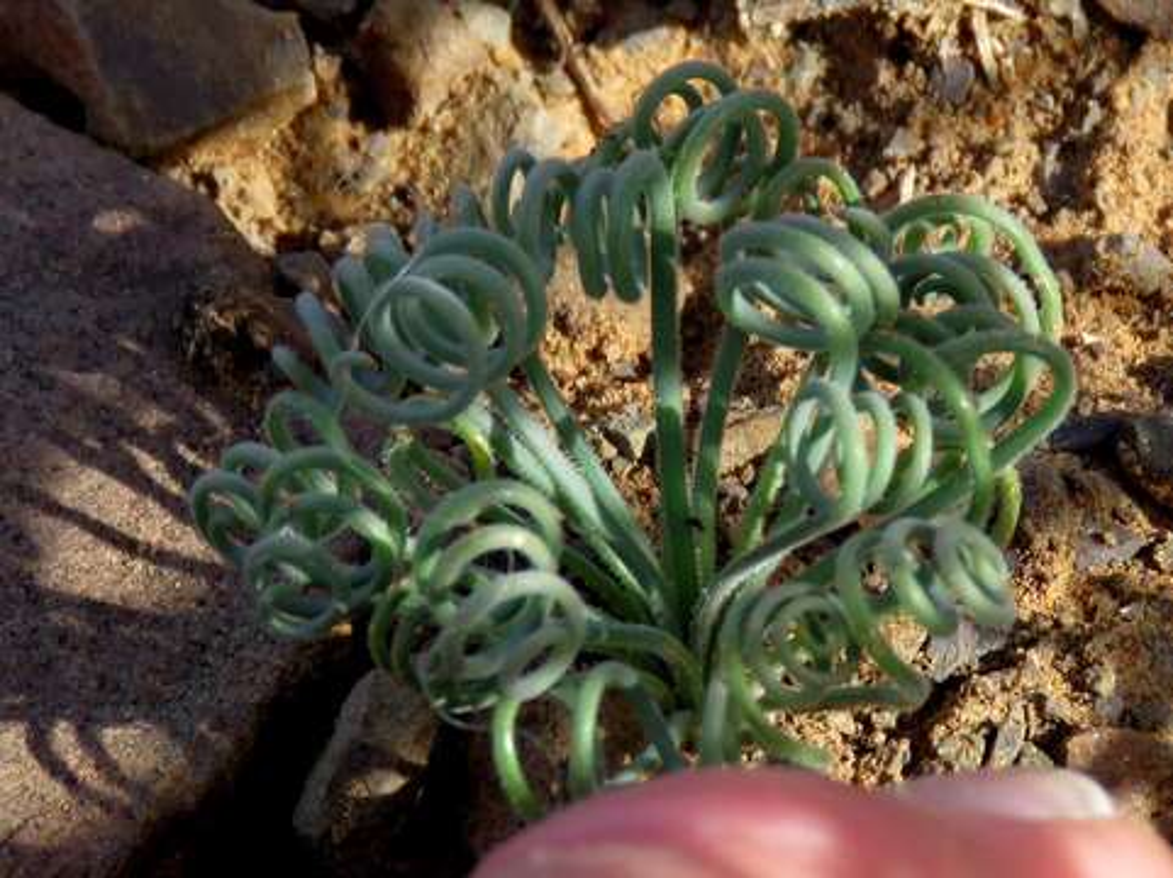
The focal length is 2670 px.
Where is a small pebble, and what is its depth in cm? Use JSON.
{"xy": [962, 649], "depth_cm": 20.2}
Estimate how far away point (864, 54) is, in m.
0.260
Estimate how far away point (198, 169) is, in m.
0.260
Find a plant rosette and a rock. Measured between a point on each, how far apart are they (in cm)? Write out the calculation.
Plant rosette: at (542, 496), depth ≈ 17.5 cm
Rock: at (369, 771), depth ≈ 19.4 cm
Difference in the image plane ≈ 2.4 cm
Depth difference = 19.4 - 17.5 = 1.9 cm
Distance = √(difference in the image plane² + depth difference²) = √(2.4² + 1.9²) = 3.1 cm
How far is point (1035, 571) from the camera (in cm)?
20.8
